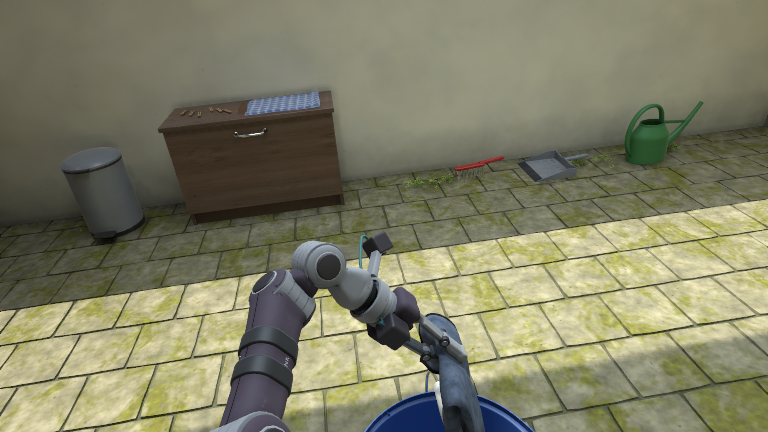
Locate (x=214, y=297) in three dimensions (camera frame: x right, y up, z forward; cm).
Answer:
(-63.8, -30.7, 178.9)

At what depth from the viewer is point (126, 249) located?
7.041 ft

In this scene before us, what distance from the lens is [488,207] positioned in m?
2.212

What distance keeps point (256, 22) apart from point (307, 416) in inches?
66.58

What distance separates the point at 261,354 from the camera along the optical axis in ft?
1.171

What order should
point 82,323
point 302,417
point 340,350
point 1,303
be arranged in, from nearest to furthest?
point 302,417, point 340,350, point 82,323, point 1,303

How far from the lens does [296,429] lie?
126.5 cm

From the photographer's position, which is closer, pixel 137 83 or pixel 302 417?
pixel 302 417

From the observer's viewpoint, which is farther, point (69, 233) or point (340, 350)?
point (69, 233)

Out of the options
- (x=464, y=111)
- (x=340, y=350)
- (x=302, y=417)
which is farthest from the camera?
(x=464, y=111)

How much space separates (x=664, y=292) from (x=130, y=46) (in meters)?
2.370

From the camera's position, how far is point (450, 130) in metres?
2.522

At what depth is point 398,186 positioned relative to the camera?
247.8 cm

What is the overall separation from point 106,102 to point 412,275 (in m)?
1.645

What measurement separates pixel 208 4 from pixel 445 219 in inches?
55.52

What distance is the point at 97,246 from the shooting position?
2190 mm

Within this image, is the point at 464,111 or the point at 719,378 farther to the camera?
the point at 464,111

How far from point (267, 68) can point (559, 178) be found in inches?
60.36

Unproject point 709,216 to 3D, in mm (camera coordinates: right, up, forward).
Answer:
(1368, -2, 1997)

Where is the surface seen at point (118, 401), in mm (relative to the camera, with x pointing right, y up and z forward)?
(-779, -544, 1394)

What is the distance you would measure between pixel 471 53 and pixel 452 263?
3.650 ft

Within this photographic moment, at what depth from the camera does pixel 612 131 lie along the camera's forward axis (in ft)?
8.725

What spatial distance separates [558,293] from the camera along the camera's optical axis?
65.01 inches
